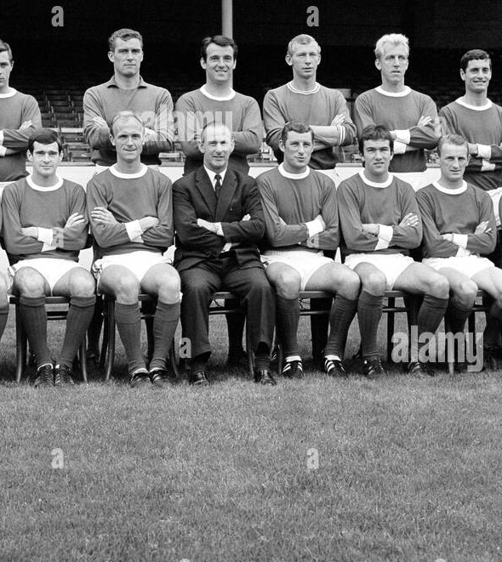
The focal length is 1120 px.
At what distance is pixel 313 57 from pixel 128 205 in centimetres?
166

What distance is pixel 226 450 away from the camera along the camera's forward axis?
523cm

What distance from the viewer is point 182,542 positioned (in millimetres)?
3973

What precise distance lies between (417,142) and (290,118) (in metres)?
0.88

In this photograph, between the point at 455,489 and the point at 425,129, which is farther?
the point at 425,129

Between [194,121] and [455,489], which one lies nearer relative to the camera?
[455,489]

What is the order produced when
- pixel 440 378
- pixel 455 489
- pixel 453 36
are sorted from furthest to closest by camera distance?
pixel 453 36 → pixel 440 378 → pixel 455 489

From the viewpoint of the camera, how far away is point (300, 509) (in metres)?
4.34

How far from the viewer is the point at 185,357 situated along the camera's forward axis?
7131mm

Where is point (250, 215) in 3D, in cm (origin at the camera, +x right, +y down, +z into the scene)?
(0, -42, 723)

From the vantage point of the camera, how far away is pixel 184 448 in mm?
5231

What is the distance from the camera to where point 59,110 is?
57.4 feet

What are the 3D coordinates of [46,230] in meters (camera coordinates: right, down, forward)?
(-1.29, -0.31, 7.04)

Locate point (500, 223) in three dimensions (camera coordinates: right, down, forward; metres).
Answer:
(1.68, -0.40, 7.68)

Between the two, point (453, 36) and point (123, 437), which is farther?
point (453, 36)

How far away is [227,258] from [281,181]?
0.65 m

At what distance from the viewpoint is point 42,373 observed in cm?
685

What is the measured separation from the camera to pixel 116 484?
4637 mm

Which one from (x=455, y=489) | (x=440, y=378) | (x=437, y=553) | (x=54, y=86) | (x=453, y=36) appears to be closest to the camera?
(x=437, y=553)

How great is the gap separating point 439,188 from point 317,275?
1.07 meters

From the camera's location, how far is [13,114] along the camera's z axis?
7.63m

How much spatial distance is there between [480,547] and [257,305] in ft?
10.5

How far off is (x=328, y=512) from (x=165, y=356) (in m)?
2.76
